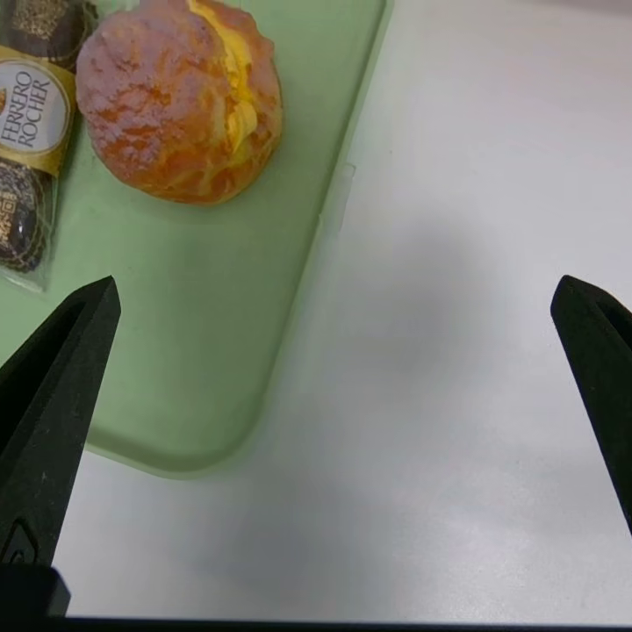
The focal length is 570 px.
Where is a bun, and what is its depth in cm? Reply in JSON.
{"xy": [179, 97], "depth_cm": 18.8}
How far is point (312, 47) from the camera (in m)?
0.242
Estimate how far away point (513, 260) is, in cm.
22.1
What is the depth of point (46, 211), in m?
0.233
